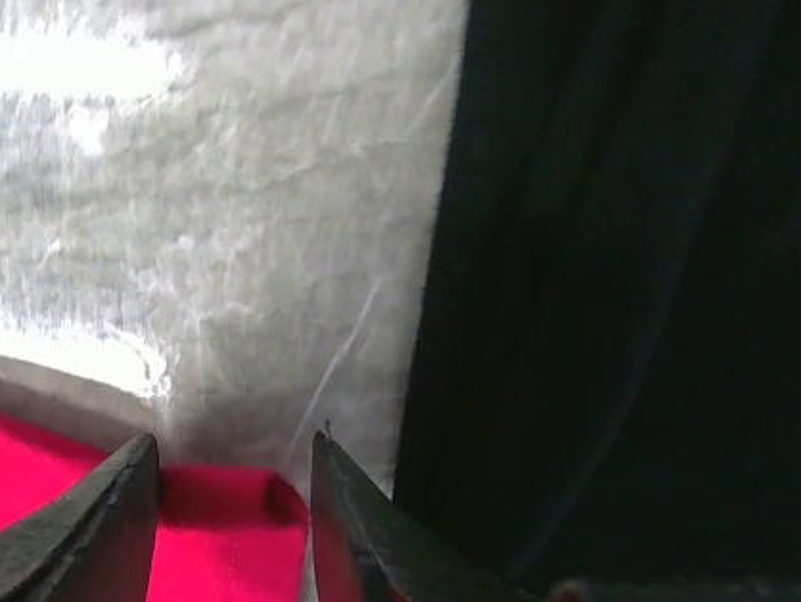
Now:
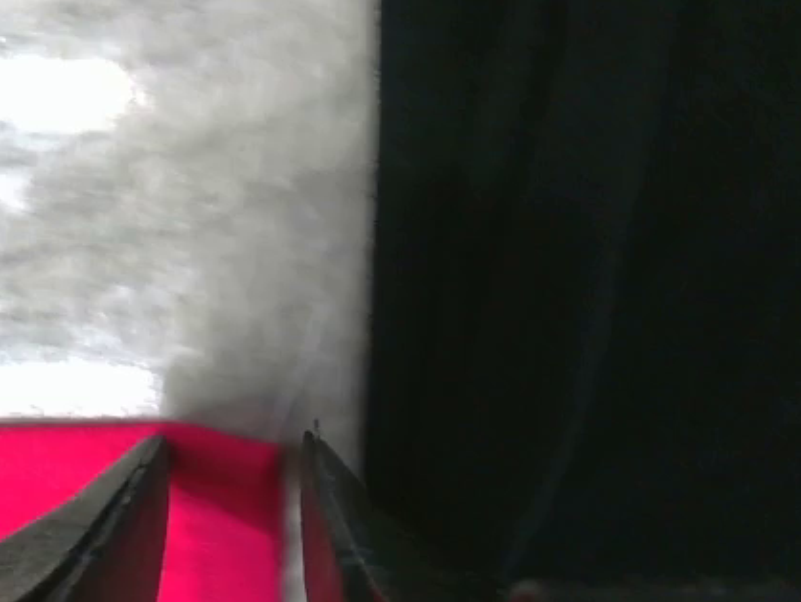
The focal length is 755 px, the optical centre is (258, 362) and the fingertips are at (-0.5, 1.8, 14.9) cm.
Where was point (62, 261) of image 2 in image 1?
[127, 206]
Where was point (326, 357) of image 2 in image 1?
[376, 328]
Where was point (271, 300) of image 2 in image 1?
[328, 264]
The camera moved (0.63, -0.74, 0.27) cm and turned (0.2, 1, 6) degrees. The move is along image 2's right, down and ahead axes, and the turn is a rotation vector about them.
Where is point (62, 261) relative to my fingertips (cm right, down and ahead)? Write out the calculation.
Match in image 1: (127, 206)
Lens distortion: small
Without the rotation = (127, 206) rotated by (-0.2, -1, -6) degrees = (98, 223)
Parallax in y = 223 - 261 = -38 px
Pixels from centre = 223 - 362 = -139 px
Depth = (focal length × move down - pixels from centre × move ahead) / parallax = (755 × (-0.74) - (-139) × 0.27) / (-38) = (-558.7 - (-37.53)) / (-38) = -521.17 / (-38) = 13.7 cm
Right of the camera = (x - centre x) × depth / focal length = (62 - 258) × 13.7 / 755 = -3.6 cm
Down from the camera = (y - centre y) × depth / focal length = (261 - 362) × 13.7 / 755 = -1.8 cm
Offset = (right, down, depth) - fingertips = (-3.6, -1.8, 13.7) - (-0.5, 1.8, 14.9) = (-3.1, -3.6, -1.2) cm
Between the fingers? no
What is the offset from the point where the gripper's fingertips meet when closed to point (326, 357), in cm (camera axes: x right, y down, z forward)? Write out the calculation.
Match in image 1: (376, 328)
Lens distortion: small
Without the rotation = (376, 328) rotated by (-0.2, -1, -6) degrees = (358, 319)
Parallax in y = 319 - 357 = -38 px
Pixels from centre = 319 - 362 = -43 px
Depth = (focal length × move down - pixels from centre × move ahead) / parallax = (755 × (-0.74) - (-43) × 0.27) / (-38) = (-558.7 - (-11.61)) / (-38) = -547.09 / (-38) = 14.4 cm
Right of the camera = (x - centre x) × depth / focal length = (326 - 258) × 14.4 / 755 = 1.3 cm
Down from the camera = (y - centre y) × depth / focal length = (357 - 362) × 14.4 / 755 = -0.1 cm
Offset = (right, down, depth) - fingertips = (1.3, -0.1, 14.4) - (-0.5, 1.8, 14.9) = (1.8, -1.9, -0.5) cm
Between the fingers? maybe
